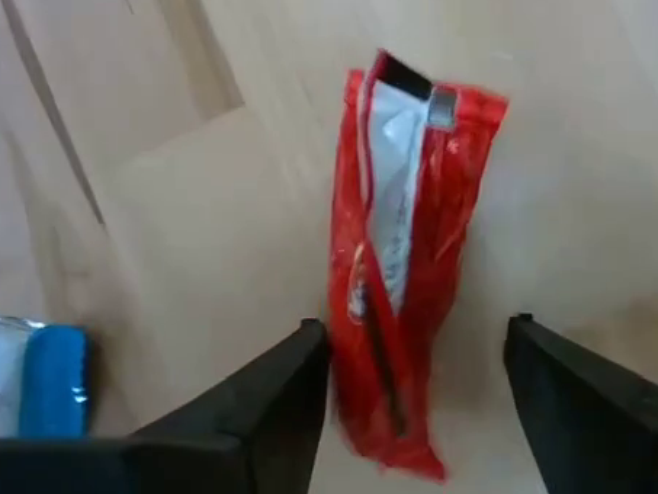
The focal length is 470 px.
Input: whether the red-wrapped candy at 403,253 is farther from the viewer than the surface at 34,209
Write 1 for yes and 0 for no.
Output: 0
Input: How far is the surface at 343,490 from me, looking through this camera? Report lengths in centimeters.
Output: 10.9
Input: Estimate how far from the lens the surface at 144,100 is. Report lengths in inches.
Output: 4.7
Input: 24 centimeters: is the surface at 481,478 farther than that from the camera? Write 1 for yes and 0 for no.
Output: 0
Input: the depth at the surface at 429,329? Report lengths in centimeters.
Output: 9.6
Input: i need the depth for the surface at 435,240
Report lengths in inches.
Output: 3.6
